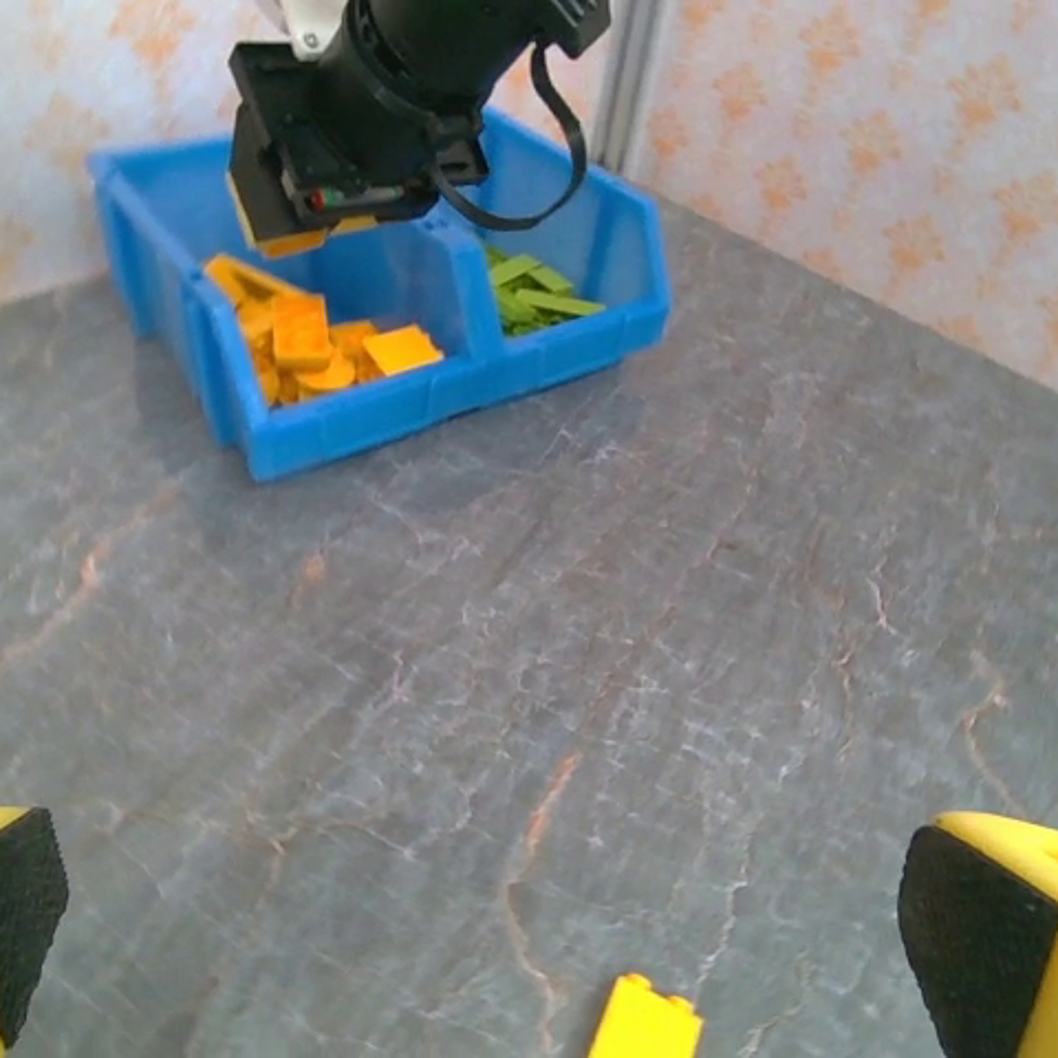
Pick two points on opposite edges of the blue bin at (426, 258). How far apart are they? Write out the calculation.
Real size ≈ 35.9 cm
Edges: (133, 321), (665, 262)
Size in pixels = √((665 − 133)² + (321 − 262)²) = 535 px
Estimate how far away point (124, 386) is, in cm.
55.4
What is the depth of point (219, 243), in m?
0.608
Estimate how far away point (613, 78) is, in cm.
88.7
